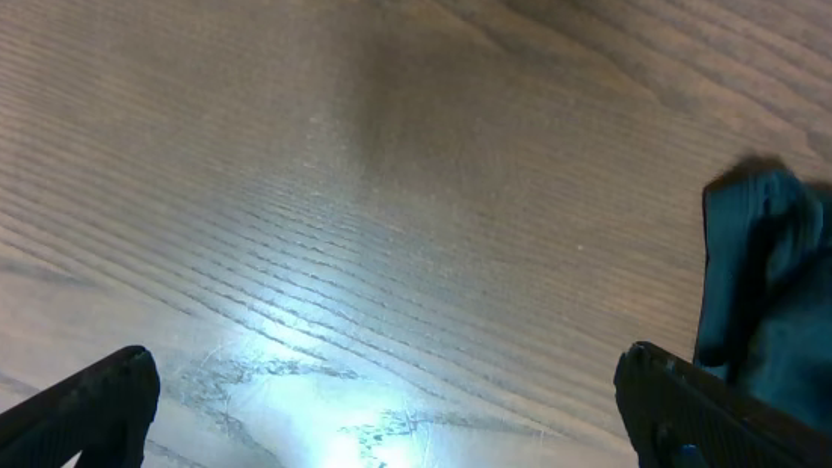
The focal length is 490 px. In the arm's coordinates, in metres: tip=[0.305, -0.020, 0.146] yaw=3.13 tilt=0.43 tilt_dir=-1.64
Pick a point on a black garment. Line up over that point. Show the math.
Black garment: at (782, 334)
Where the gripper would land: (380, 255)
Error right in the image: about 0.208 m
Error up in the image: about -0.041 m
Image right, in the arm's axes = (cos(yaw), sin(yaw)) = (cos(3.13), sin(3.13)) = (-1.000, 0.012)
Image up, in the arm's axes = (-sin(yaw), cos(yaw)) = (-0.012, -1.000)
Move = error right * image right + error up * image up = 0.208 * (-1.000, 0.012) + (-0.041) * (-0.012, -1.000) = (-0.208, 0.043) m
New position = tip + move = (0.305, -0.020) + (-0.208, 0.043) = (0.097, 0.023) m
Length of the move = sqrt((-0.208)^2 + 0.043^2) = 0.212 m
Lined up before the move (within 0.02 m)? 0.212 >= 0.02, so no
